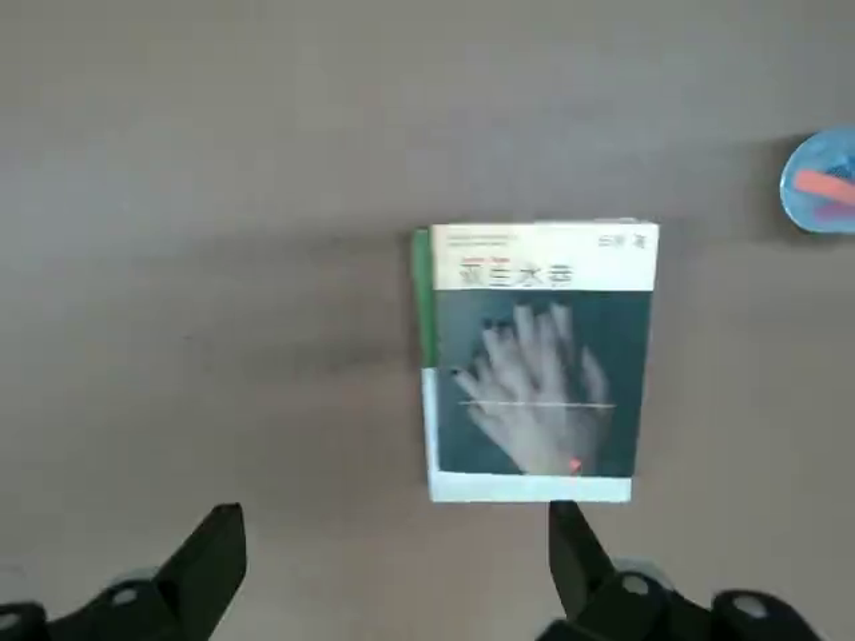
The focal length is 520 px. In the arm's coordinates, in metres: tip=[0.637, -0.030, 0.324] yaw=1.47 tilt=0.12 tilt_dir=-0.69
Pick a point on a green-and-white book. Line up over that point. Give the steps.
Green-and-white book: pixel (426, 321)
Where the gripper would land: (442, 319)
Error right in the picture ≈ -0.013 m
Error up in the picture ≈ -0.004 m
Picture right, in the arm's axes = (cos(yaw), sin(yaw)) = (cos(1.47), sin(1.47)) = (0.101, 0.995)
Picture up, in the arm's axes = (-sin(yaw), cos(yaw)) = (-0.995, 0.101)
Move = error right × picture right + error up × picture up = -0.013 × (0.101, 0.995) + (-0.004) × (-0.995, 0.101) = (0.003, -0.013) m
New position = tip + move = (0.637, -0.030) + (0.003, -0.013) = (0.640, -0.043) m
Distance to move = √(0.003² + (-0.013)²) = 0.013 m
Lined up already (within 0.02 m)? 0.013 < 0.02, so yes
